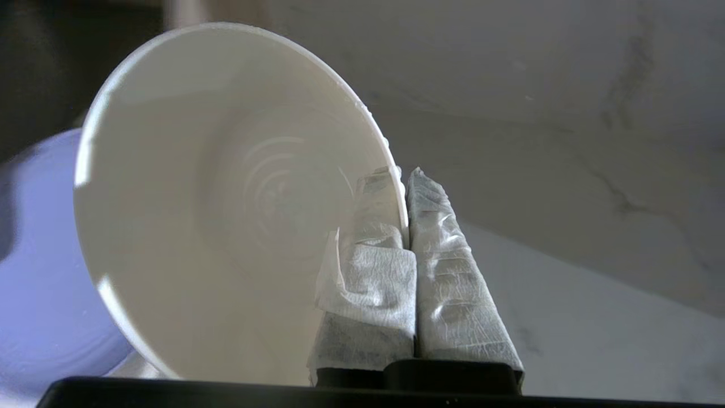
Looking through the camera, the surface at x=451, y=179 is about 46.6cm away.
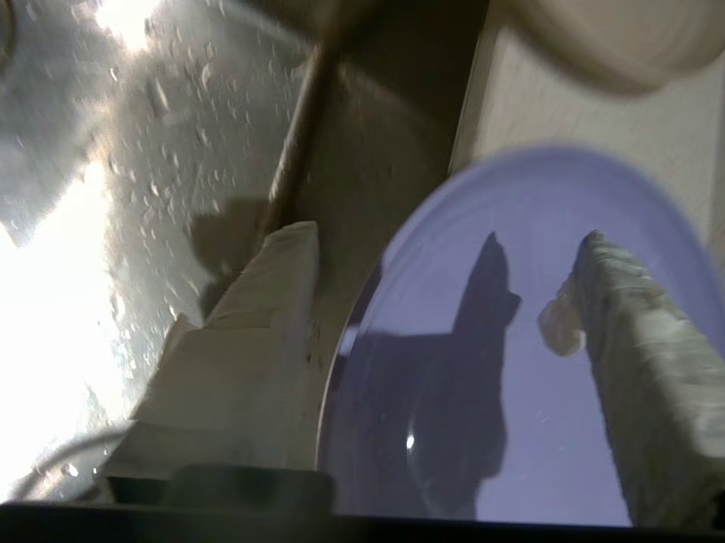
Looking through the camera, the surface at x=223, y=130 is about 36.3cm away.
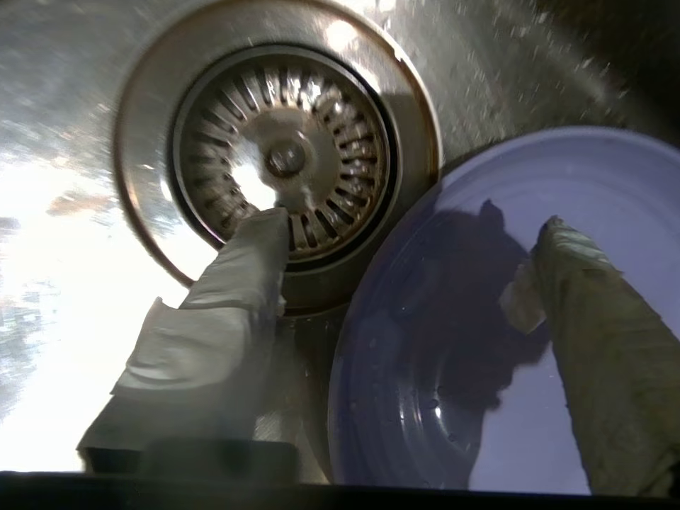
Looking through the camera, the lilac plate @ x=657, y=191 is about 19.4cm away.
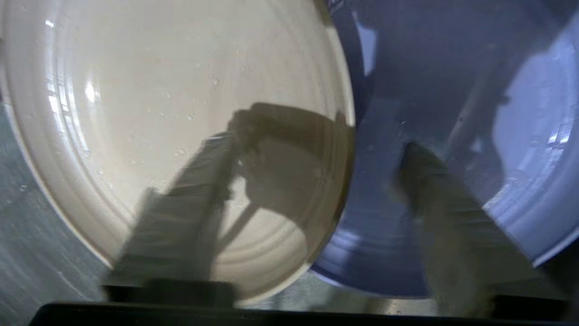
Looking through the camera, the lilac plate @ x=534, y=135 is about 15.5cm away.
